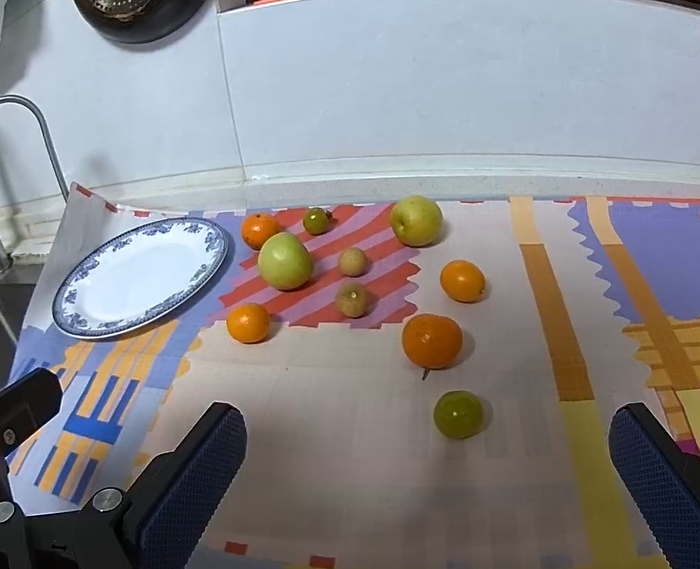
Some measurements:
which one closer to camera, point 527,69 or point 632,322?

Point 632,322

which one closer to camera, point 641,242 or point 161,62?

Point 641,242

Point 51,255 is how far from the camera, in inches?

About 17.8 inches

